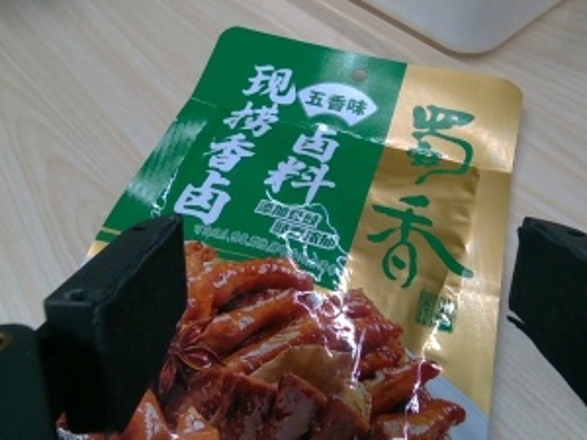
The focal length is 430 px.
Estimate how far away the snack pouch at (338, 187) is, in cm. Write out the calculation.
True span ≈ 16.6 cm
Edge pixels: (182, 108), (499, 269)
Span in pixels = √((499 - 182)² + (269 - 108)²) = 356 px
Distance = focal length · true span / span in pixels = 430 · 16.6 / 356 = 20.1 cm
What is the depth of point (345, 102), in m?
0.216
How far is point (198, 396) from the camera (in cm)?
14.0
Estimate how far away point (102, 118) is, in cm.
23.4
